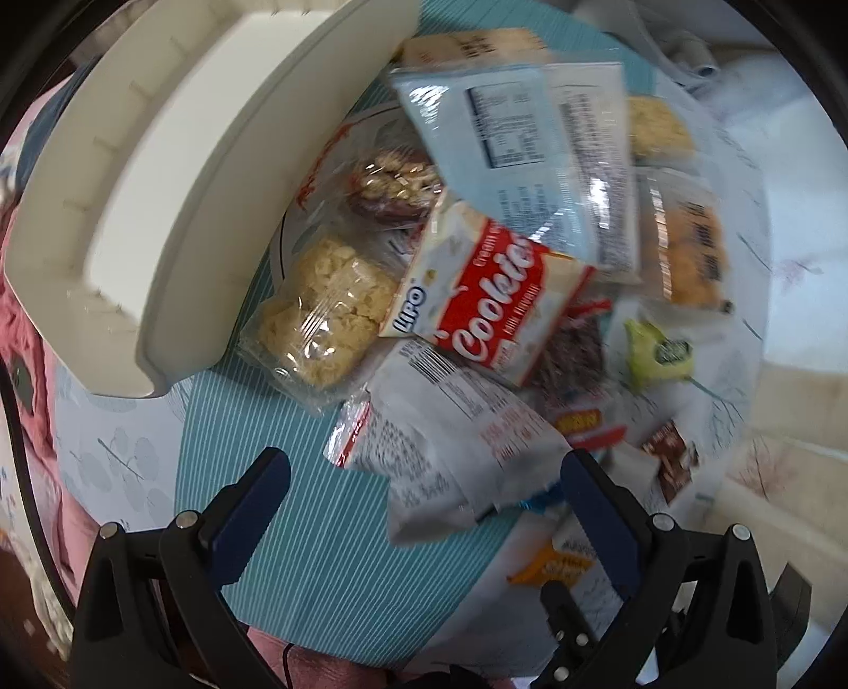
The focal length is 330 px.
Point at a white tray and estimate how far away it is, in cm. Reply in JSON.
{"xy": [175, 175], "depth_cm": 7.8}
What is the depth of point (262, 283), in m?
0.171
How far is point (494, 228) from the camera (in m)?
0.117
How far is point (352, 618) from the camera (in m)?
0.192
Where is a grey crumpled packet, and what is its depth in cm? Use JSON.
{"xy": [444, 457], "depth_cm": 11.1}
